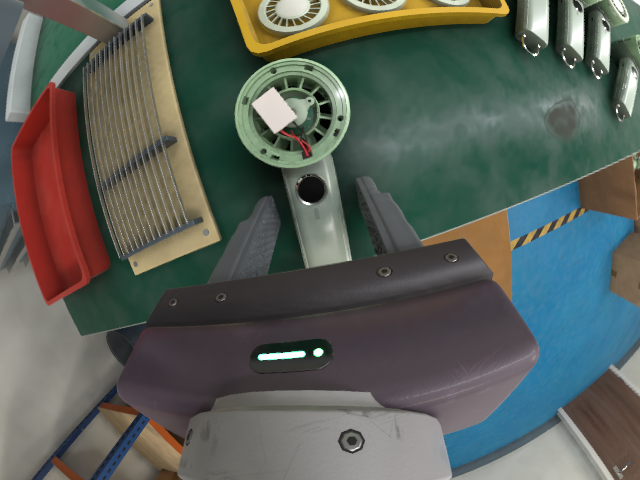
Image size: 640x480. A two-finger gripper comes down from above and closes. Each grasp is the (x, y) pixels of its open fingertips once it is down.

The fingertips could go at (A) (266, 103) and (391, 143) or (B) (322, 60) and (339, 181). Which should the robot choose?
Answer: B

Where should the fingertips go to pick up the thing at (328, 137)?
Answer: [[243, 157], [355, 91]]

